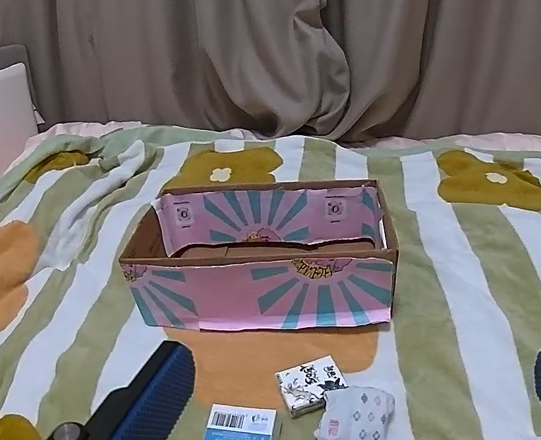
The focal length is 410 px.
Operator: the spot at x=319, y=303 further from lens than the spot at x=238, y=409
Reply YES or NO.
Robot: YES
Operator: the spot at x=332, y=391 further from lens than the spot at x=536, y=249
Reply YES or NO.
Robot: NO
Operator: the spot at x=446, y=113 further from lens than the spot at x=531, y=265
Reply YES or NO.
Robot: YES
